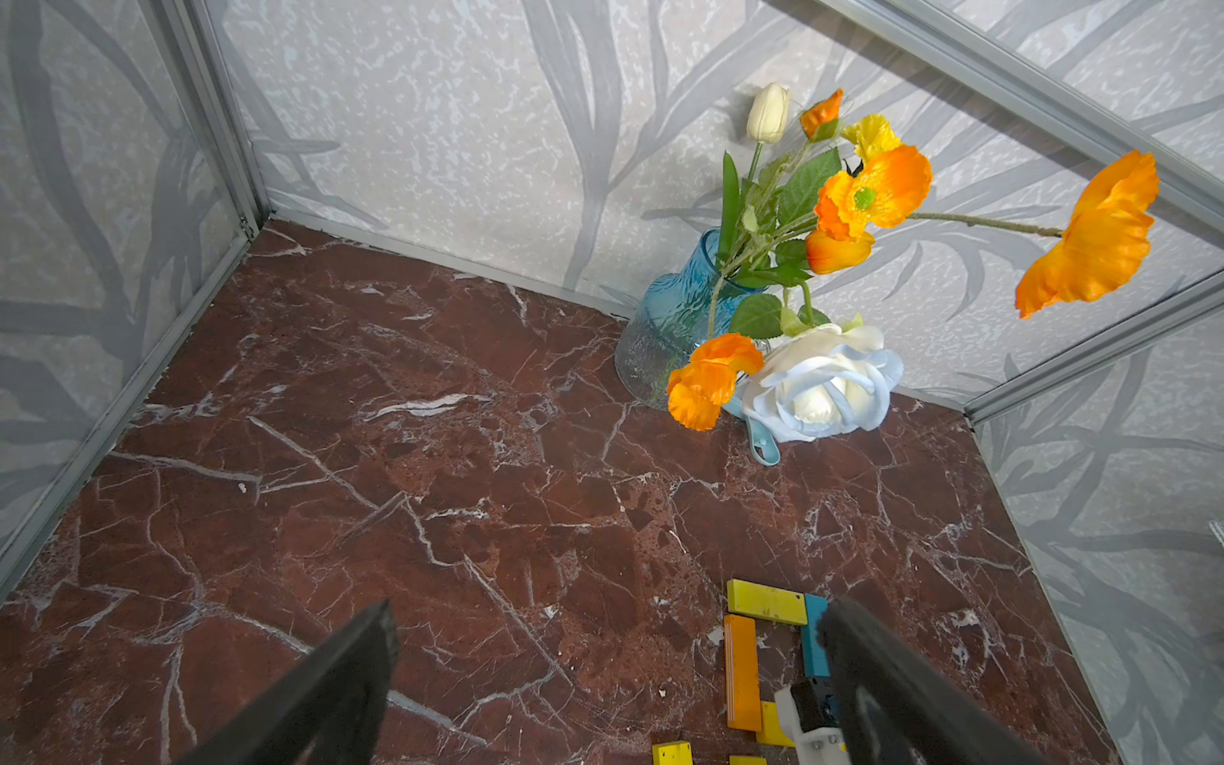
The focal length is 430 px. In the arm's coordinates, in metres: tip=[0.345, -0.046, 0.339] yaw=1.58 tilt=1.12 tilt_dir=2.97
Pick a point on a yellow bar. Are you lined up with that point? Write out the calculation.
Yellow bar: at (758, 601)
Spot straight below the gripper: (470, 682)
Offset right in the picture: about 0.282 m
Offset up in the picture: about 0.069 m
Picture right, in the arm's axes = (cos(yaw), sin(yaw)) = (cos(1.58), sin(1.58)) = (-0.009, 1.000)
Picture up, in the arm's axes = (-sin(yaw), cos(yaw)) = (-1.000, -0.009)
Move = offset right * picture right + offset up * picture up = 0.282 * (-0.009, 1.000) + 0.069 * (-1.000, -0.009) = (-0.072, 0.281) m
Goal = tip + move = (0.345, -0.046) + (-0.072, 0.281) = (0.273, 0.235) m
Length of the move = sqrt((-0.072)^2 + 0.281^2) = 0.290 m
Lined up (within 0.02 m)? 0.290 >= 0.02, so no
